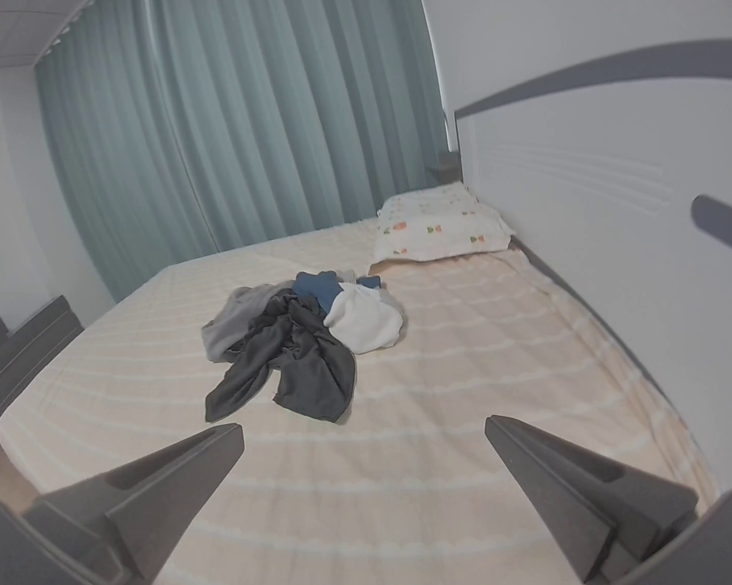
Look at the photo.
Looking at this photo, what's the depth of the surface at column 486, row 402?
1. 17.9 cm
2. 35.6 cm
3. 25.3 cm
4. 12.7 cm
2. 35.6 cm
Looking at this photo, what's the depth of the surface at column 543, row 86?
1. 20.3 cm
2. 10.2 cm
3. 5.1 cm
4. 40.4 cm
4. 40.4 cm
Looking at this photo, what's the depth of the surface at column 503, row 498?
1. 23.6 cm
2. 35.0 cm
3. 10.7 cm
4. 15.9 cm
1. 23.6 cm
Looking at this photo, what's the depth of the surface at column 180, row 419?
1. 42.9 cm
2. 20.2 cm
1. 42.9 cm
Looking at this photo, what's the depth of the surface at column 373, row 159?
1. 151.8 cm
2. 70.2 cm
1. 151.8 cm
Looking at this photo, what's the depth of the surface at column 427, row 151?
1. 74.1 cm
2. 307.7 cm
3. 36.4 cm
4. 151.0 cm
4. 151.0 cm
